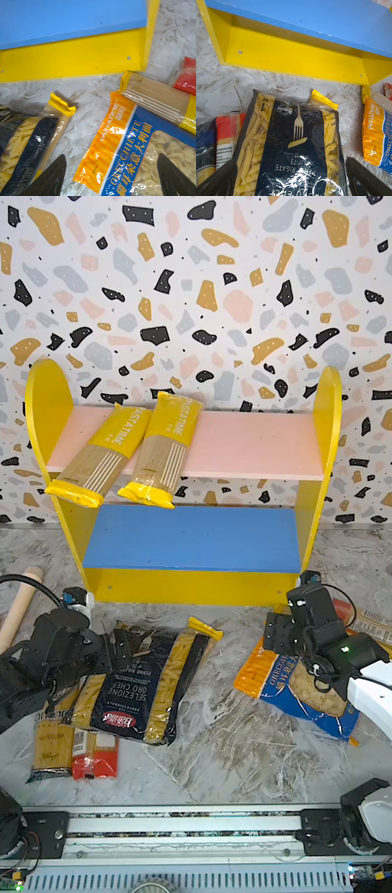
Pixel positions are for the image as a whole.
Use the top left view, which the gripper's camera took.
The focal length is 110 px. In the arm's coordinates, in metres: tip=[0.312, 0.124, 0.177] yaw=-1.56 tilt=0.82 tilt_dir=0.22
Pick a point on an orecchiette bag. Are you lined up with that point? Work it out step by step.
Orecchiette bag: pixel (126, 144)
Where the gripper would land, going straight down: (124, 147)
Error right in the image: about 0.004 m
Error up in the image: about 0.005 m
Image right, in the arm's axes = (cos(yaw), sin(yaw)) = (cos(-1.56), sin(-1.56)) = (0.011, -1.000)
Image up, in the arm's axes = (-sin(yaw), cos(yaw)) = (1.000, 0.011)
Move = error right * image right + error up * image up = 0.004 * (0.011, -1.000) + 0.005 * (1.000, 0.011) = (0.005, -0.004) m
Target = tip + move = (0.312, 0.124) + (0.005, -0.004) = (0.317, 0.120) m
Length of the move = sqrt(0.005^2 + (-0.004)^2) = 0.006 m
Lined up (within 0.02 m)? 0.006 < 0.02, so yes
